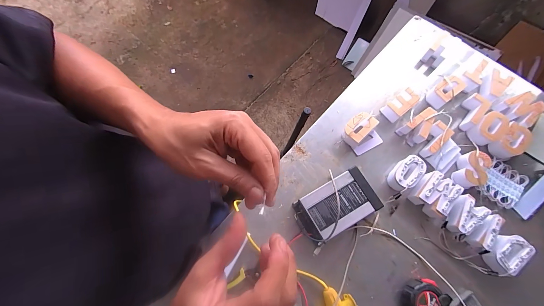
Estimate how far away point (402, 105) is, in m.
0.649
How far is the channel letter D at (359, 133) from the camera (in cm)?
64.6
